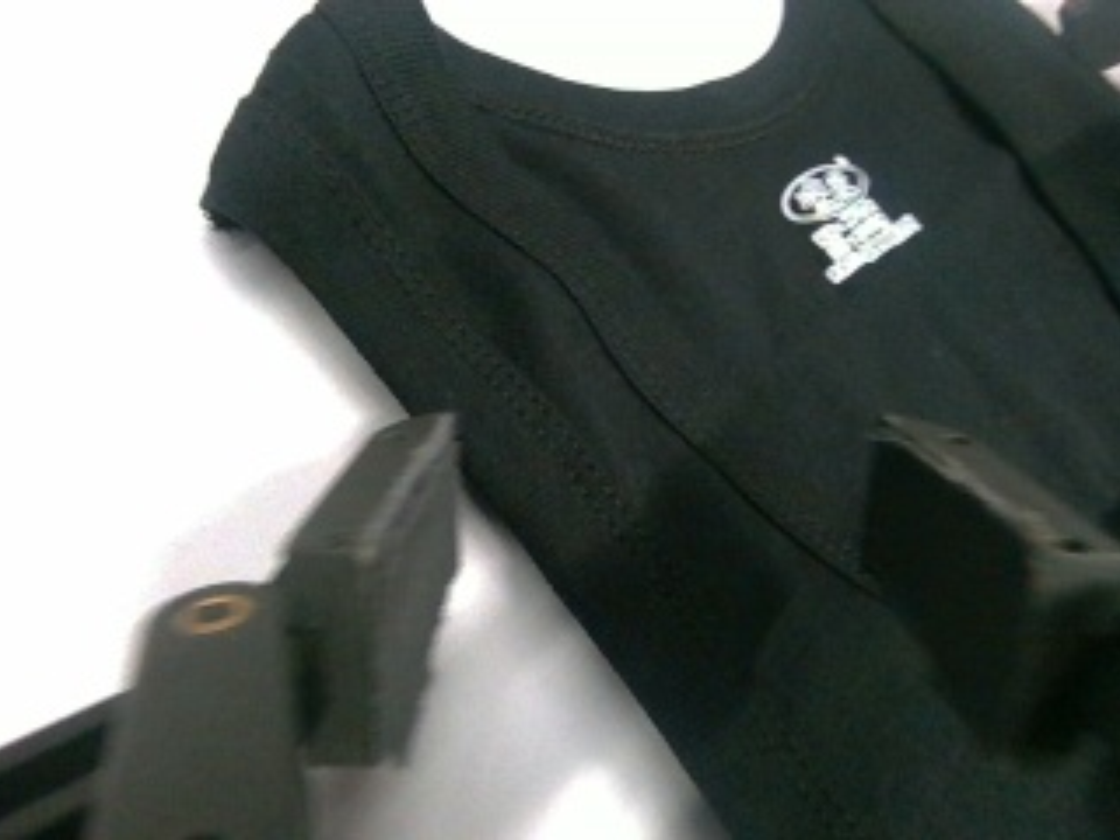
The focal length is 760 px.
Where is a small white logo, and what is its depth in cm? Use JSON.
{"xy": [824, 201], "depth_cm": 15.5}
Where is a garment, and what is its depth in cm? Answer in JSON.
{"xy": [610, 271], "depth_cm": 13.2}
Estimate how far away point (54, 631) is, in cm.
9.2
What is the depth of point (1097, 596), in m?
0.065
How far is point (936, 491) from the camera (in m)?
0.081
